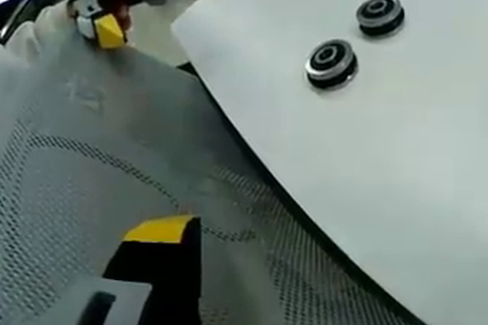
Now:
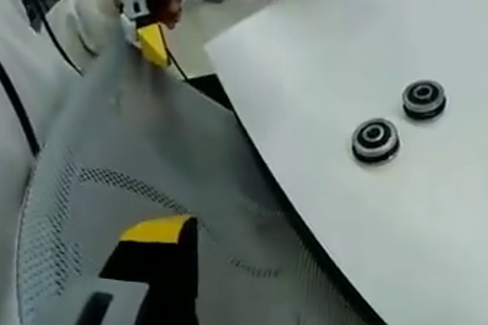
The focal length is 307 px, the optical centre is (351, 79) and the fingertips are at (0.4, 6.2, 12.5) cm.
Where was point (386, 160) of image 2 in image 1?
[342, 82]
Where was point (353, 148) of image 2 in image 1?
[306, 74]
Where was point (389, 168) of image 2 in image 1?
[345, 90]
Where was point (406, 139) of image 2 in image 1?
[363, 56]
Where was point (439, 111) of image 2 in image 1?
[397, 24]
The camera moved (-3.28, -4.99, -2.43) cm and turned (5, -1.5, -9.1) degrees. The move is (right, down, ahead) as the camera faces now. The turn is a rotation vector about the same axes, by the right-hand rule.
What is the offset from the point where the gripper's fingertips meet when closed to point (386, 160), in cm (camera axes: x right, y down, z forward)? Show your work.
In image 1: (342, 82)
Lens distortion: small
Without the rotation = (342, 82) rotated by (-5, 1.5, 9.1) degrees = (347, 108)
Shift in y = 108 - 160 = -52 px
Pixels from centre = 108 - 79 = 29 px
Depth = (focal length × move down - pixels from centre × move ahead) / shift = (307 × (-4.99) - 29 × (-2.43)) / (-52) = (-1531.93 - (-70.47)) / (-52) = -1461.46 / (-52) = 28.1 cm
Right of the camera ≈ 3.2 cm
Down from the camera ≈ 7.6 cm
From the fingertips = (right, down, depth) - fingertips = (3.2, 7.6, 28.1) - (0.4, 6.2, 12.5) = (2.8, 1.4, 15.6) cm
If I closed now, would that point be between the fingertips? no
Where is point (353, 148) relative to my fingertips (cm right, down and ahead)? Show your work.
In image 1: (306, 74)
Lens distortion: small
Without the rotation = (306, 74) rotated by (-5, 1.5, 9.1) degrees = (313, 94)
Shift in y = 94 - 148 = -54 px
Pixels from centre = 94 - 79 = 15 px
Depth = (focal length × move down - pixels from centre × move ahead) / shift = (307 × (-4.99) - 15 × (-2.43)) / (-54) = (-1531.93 - (-36.45)) / (-54) = -1495.48 / (-54) = 27.7 cm
Right of the camera = (x - centre x) × depth / focal length = (353 - 351) × 27.7 / 307 = 0.2 cm
Down from the camera = (y - centre y) × depth / focal length = (148 - 79) × 27.7 / 307 = 6.2 cm
From the fingertips = (right, down, depth) - fingertips = (0.2, 6.2, 27.7) - (0.4, 6.2, 12.5) = (-0.2, 0.0, 15.2) cm
If I closed now, would that point be between the fingertips? no
